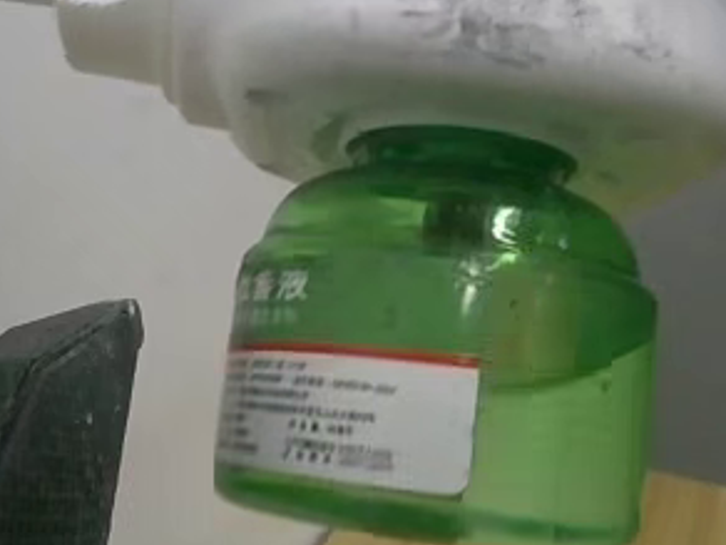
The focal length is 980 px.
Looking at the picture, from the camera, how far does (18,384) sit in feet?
0.25

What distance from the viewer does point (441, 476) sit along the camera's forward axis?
0.268ft

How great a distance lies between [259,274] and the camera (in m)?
0.09

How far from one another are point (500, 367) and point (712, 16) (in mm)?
33

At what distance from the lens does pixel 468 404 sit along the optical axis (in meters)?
0.08

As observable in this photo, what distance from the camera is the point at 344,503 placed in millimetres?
84

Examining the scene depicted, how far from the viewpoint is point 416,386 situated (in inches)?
3.23

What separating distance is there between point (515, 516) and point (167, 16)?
53mm

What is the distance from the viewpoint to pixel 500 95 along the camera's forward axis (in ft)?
0.26

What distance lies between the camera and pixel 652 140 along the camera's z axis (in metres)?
0.08

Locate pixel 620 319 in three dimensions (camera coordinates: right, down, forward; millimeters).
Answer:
(23, 4, 88)

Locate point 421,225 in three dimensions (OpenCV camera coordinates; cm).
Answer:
(0.5, -0.4, 8.2)

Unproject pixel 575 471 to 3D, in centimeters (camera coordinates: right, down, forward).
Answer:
(1.9, 1.8, 8.7)

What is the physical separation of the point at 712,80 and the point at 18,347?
0.06m

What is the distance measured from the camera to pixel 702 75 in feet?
0.26

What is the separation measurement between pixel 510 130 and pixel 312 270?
0.02m
